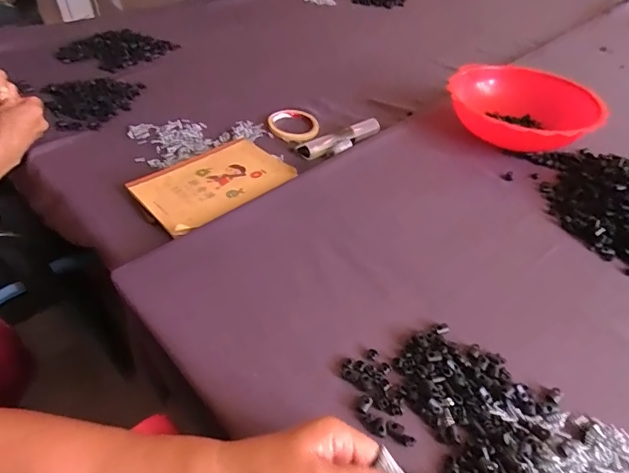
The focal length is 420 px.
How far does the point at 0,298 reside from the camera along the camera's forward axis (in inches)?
28.02

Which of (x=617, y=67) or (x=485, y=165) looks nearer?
(x=485, y=165)

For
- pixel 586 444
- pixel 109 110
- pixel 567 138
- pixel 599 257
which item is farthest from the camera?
pixel 109 110

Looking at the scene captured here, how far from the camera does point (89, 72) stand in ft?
3.056

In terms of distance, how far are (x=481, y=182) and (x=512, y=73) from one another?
0.855 ft

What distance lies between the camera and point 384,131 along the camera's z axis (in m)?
0.753

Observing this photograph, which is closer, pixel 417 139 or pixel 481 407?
pixel 481 407

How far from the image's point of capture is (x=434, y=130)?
760 millimetres

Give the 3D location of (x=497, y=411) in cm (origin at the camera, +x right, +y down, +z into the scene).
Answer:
(16.6, 15.8, 37.9)

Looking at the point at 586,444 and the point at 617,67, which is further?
the point at 617,67

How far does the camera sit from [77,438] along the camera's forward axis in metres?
0.293

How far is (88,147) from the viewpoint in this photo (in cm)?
69.8

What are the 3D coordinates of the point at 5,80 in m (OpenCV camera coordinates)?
(-0.516, -0.261, 0.697)

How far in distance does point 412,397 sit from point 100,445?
0.259 m

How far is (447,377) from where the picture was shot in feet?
1.306

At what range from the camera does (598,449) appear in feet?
1.194

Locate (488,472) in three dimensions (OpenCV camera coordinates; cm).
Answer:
(14.2, 19.2, 34.0)

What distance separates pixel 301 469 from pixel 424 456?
0.133 meters

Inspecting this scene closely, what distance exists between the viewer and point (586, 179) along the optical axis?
24.71 inches

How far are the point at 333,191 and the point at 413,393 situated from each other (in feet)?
0.938

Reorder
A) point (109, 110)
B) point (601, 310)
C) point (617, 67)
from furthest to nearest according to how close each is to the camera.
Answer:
point (617, 67) > point (109, 110) > point (601, 310)

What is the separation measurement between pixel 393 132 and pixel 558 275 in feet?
1.165

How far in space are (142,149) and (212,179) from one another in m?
0.161
